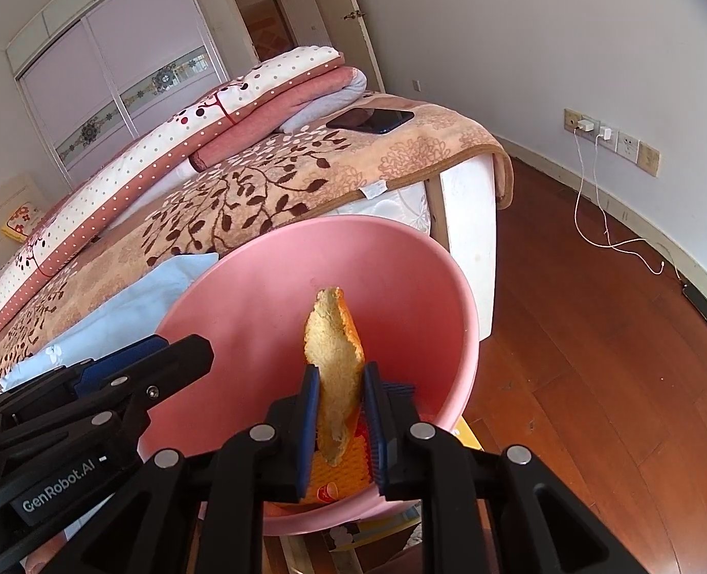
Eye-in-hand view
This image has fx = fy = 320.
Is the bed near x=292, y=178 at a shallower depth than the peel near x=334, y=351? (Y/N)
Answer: N
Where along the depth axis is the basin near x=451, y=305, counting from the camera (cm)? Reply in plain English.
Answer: From where the picture was taken, the basin near x=451, y=305 is about 16.6 cm away.
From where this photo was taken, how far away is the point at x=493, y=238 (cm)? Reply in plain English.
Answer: In camera coordinates, the point at x=493, y=238 has a depth of 51.0 cm.
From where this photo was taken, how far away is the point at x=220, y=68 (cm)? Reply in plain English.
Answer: Relative to the camera, the point at x=220, y=68 sits at a depth of 184.9 cm.
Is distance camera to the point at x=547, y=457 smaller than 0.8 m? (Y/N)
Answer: Y
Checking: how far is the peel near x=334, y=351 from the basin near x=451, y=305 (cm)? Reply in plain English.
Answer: Between the peel near x=334, y=351 and the basin near x=451, y=305, the distance is 7.6 cm.
